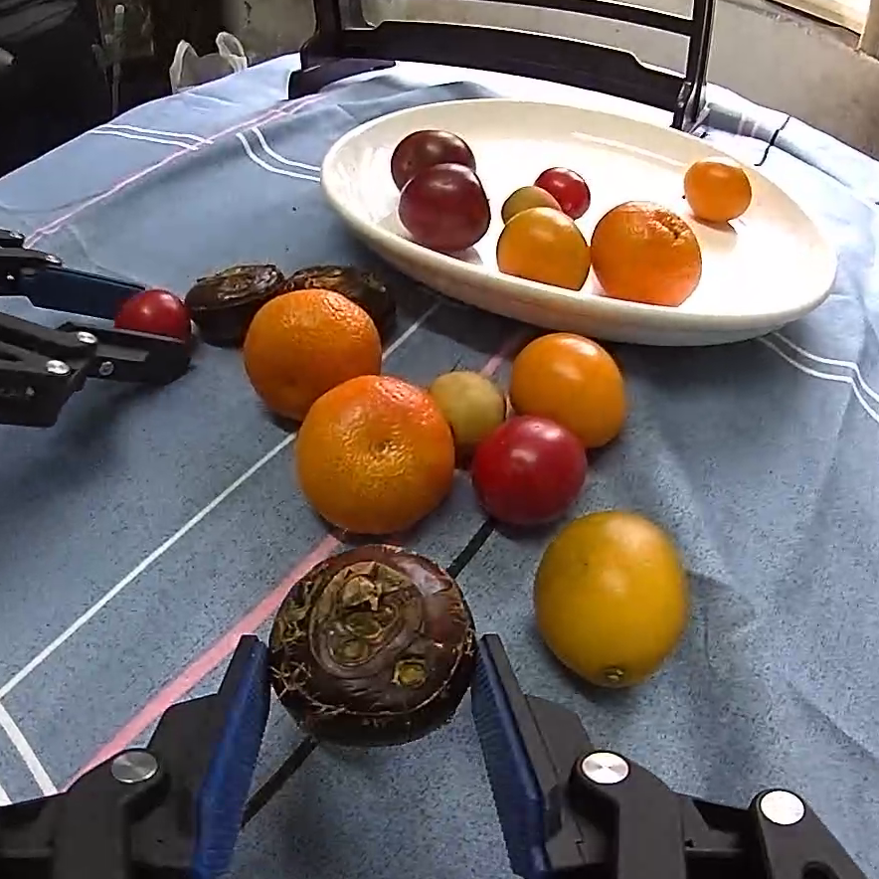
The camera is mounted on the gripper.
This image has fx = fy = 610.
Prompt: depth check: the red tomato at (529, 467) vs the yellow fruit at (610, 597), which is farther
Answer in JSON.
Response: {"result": "red tomato"}

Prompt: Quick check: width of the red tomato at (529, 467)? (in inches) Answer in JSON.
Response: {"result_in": 1.2}

